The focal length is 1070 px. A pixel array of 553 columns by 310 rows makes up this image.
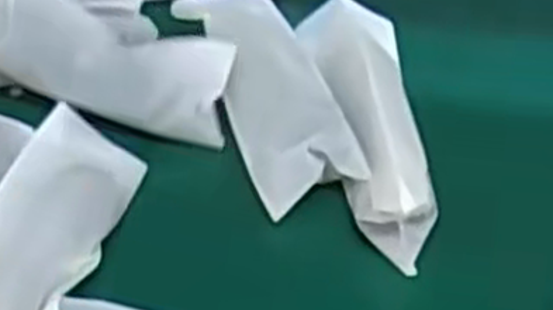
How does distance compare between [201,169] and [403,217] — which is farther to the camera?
[201,169]

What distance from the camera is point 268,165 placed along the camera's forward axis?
0.497 meters

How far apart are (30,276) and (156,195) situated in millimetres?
100

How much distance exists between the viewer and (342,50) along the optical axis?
21.03 inches

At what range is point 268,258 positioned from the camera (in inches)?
20.69

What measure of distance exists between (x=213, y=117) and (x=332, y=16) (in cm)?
8.8

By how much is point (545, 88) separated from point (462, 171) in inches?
2.46

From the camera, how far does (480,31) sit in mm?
579

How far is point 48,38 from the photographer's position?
521 millimetres

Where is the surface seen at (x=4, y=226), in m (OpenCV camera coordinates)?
(-0.114, 0.030, 0.446)

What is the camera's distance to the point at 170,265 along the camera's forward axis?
504 mm

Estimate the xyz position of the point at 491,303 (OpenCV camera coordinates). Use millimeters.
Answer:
(106, 73, 519)

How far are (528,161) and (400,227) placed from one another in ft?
0.360

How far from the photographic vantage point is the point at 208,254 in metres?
0.516

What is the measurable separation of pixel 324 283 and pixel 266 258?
31 millimetres

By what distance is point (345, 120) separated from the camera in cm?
50.4

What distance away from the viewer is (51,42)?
0.521m

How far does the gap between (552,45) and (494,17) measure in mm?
35

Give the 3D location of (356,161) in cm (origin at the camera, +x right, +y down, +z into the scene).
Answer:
(3.7, 0.3, 49.3)

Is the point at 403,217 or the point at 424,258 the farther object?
the point at 424,258
